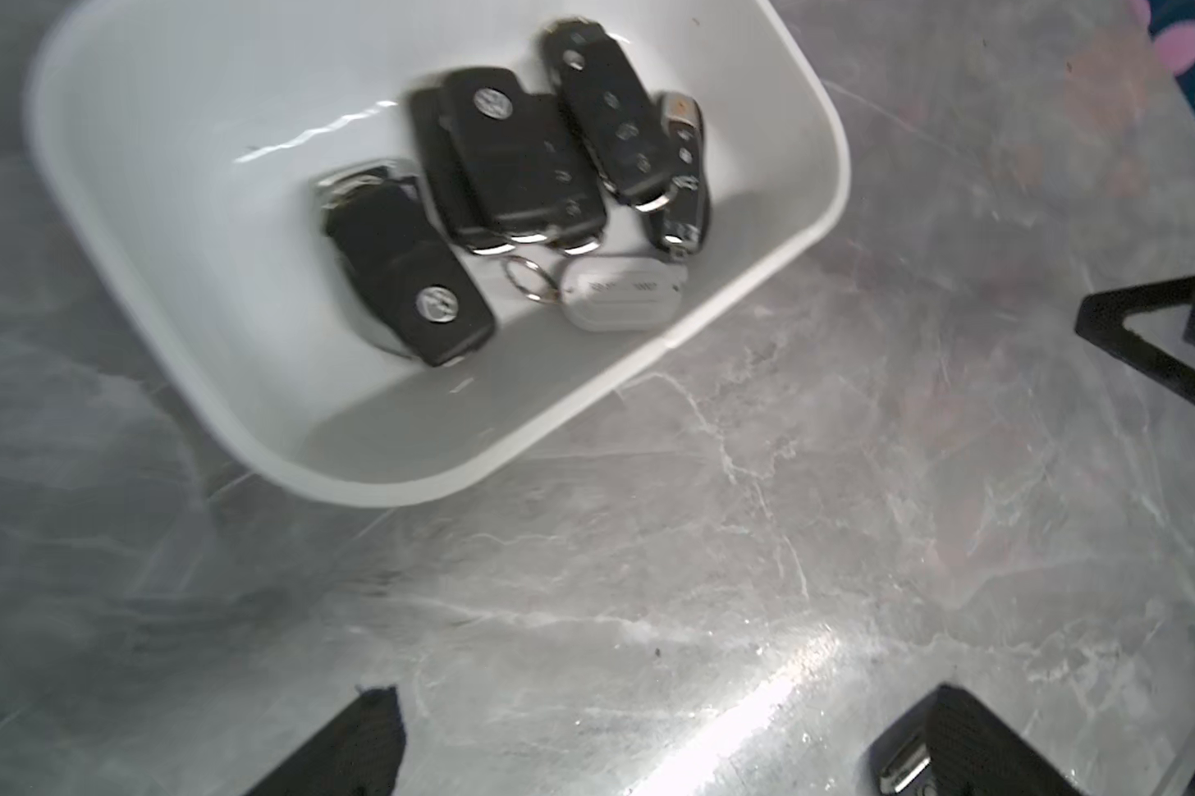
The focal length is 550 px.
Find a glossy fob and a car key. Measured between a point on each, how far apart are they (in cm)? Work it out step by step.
Glossy fob: pixel (529, 173), depth ≈ 21.7 cm
Car key: pixel (600, 88), depth ≈ 23.4 cm
Gap in the image plane ≈ 4.8 cm
Depth gap = 23.4 − 21.7 = 1.7 cm
Straight-line distance = √(gap in the image plane² + depth gap²) = √(4.8² + 1.7²) = 5.1 cm
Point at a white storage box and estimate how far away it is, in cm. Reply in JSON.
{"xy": [228, 78], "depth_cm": 18.3}
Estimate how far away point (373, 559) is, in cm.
20.0
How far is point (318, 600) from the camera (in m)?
0.192
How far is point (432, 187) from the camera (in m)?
0.223
